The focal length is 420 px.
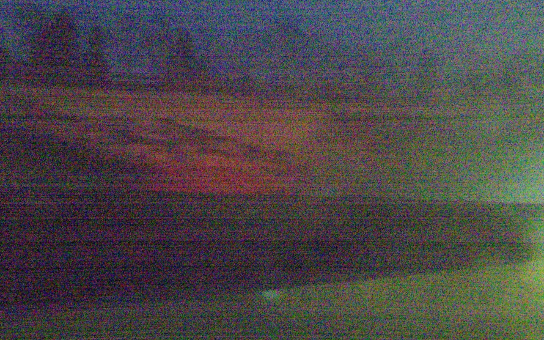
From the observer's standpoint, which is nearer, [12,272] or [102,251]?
[12,272]

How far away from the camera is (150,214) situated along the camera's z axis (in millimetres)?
4162

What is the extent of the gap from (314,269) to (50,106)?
27829mm

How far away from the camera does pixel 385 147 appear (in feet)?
116

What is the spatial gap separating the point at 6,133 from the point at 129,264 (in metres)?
25.9

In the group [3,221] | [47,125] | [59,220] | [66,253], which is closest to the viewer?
[66,253]

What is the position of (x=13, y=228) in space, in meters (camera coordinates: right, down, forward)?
(-2.08, 0.45, 3.21)

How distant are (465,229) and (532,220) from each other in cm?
263

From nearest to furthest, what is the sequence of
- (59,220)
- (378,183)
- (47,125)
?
(59,220) → (47,125) → (378,183)

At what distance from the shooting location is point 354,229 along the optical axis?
5.16 metres

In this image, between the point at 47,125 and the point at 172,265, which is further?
the point at 47,125

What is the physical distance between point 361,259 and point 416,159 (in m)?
35.4

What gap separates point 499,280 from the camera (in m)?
4.74

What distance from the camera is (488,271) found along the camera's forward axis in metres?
4.61

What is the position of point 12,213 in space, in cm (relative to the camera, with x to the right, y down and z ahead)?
(-215, 34, 332)

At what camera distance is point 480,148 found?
143 ft

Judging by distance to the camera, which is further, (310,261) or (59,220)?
(310,261)

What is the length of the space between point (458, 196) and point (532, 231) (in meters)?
1.16

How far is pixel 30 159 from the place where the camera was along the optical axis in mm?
22718

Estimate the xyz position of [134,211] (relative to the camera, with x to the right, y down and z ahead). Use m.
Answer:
(-1.37, 0.40, 4.07)

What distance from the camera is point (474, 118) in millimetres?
32987

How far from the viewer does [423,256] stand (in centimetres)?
472

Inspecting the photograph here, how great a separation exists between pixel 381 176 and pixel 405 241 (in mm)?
31185
